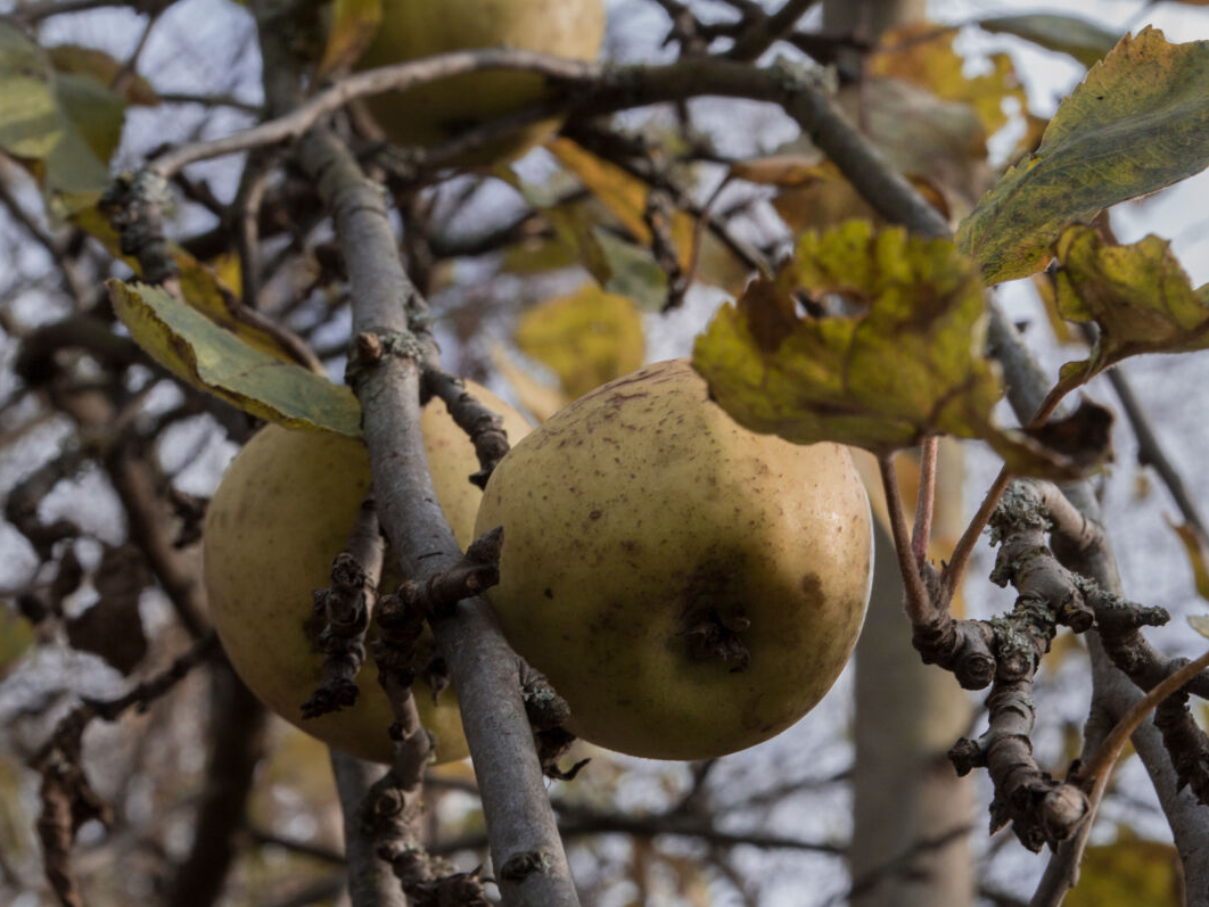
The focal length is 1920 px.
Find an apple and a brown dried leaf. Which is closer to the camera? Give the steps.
Apple: pixel (679, 567), depth ~ 38.0 cm
Brown dried leaf: pixel (67, 809), depth ~ 51.5 cm
Comparison: 38.0 < 51.5
Answer: apple
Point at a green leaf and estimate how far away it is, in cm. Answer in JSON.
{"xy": [1133, 137], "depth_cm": 34.8}
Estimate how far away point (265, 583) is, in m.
0.445
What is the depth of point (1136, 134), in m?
0.348
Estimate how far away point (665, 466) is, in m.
0.378
